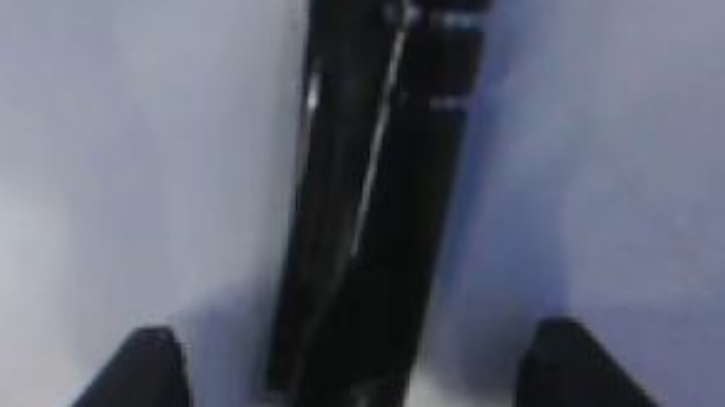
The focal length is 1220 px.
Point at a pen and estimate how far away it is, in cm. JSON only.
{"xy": [376, 202], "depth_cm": 11.0}
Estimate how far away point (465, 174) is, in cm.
11.8
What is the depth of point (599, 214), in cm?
11.8
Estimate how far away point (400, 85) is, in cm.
10.8
